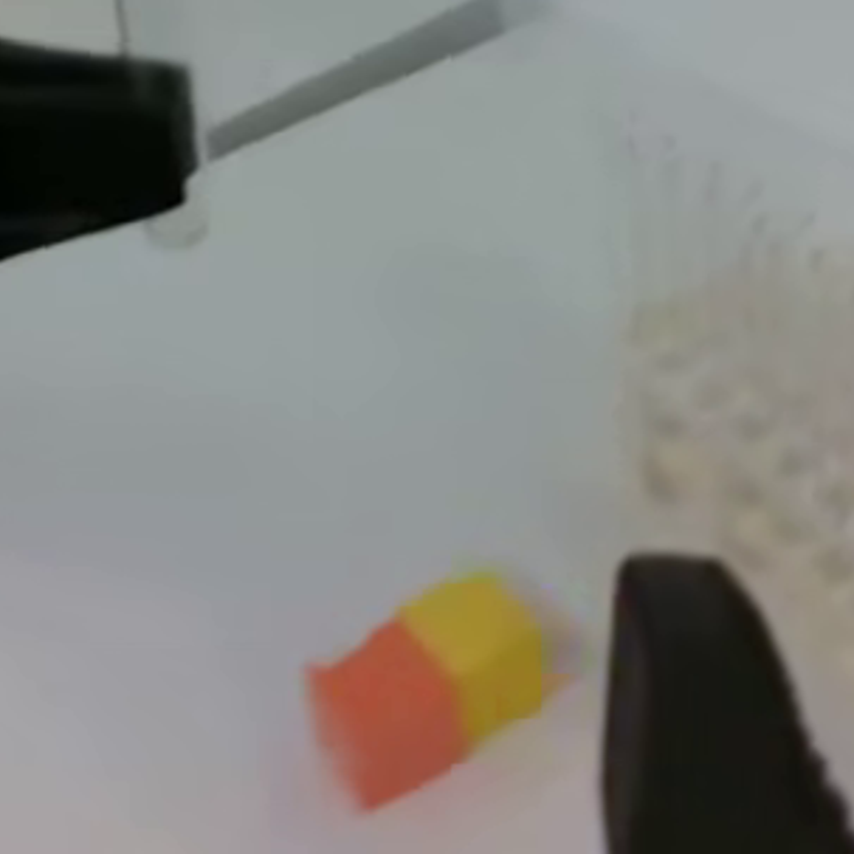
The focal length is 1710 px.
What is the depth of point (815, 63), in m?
0.742
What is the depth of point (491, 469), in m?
0.605
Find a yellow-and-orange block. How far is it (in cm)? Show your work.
Location: (455, 669)
Edge pixels: (327, 751), (533, 617)
Span in pixels = √((533 - 327)² + (751 - 617)²) = 246 px
Real span ≈ 7.1 cm
Depth = focal length × real span / span in pixels = 1710 × 7.1 / 246 = 49.4 cm
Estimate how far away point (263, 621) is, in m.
0.561
